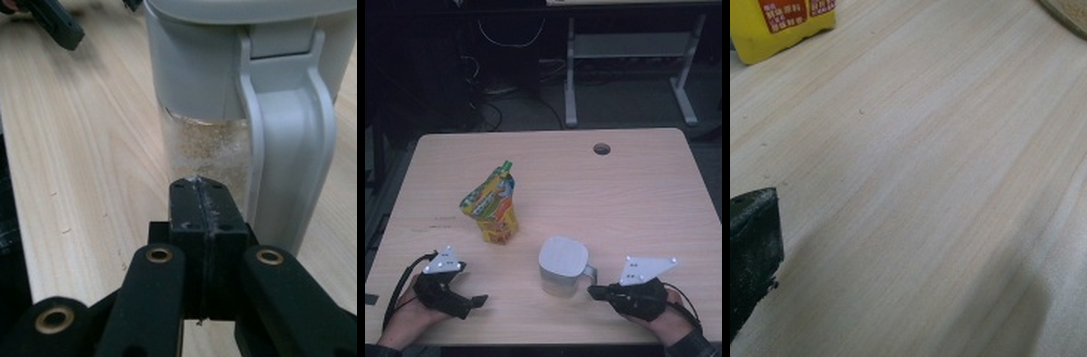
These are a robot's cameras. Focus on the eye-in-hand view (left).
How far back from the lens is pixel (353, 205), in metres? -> I'd say 0.173 m.
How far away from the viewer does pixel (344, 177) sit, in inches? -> Pixel (344, 177) sits about 7.3 in away.
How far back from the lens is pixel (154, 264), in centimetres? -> Roughly 6.7 cm from the viewpoint.
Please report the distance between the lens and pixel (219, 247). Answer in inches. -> Roughly 3.0 in.
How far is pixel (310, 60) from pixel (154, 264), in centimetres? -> That's roughly 7.0 cm.
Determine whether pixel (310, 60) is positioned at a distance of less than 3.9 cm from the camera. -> Nope.
